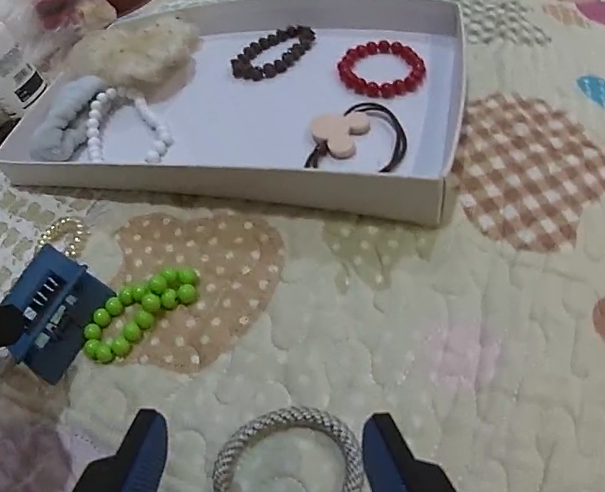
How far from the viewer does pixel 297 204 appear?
233mm

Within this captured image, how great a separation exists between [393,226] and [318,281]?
0.157ft

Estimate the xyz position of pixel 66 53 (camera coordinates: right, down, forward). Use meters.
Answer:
(-0.268, -0.237, 0.435)

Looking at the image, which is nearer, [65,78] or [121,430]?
[121,430]

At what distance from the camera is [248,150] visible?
0.27m

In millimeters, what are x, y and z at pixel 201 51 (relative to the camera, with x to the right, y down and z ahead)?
(-86, -179, 368)

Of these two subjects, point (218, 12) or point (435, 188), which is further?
point (218, 12)

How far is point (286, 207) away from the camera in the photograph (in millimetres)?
240

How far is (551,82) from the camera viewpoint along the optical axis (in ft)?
0.90

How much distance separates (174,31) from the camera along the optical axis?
34.8cm

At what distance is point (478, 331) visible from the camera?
181mm

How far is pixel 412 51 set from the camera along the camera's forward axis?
12.17 inches

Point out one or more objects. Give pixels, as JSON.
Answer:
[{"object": "grey braided ring", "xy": [288, 479]}]

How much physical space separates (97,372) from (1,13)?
46.3cm

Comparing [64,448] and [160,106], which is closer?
[64,448]

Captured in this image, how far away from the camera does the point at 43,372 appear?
196 mm

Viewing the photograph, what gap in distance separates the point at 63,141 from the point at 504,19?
379 millimetres

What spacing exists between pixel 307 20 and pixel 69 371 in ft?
1.07
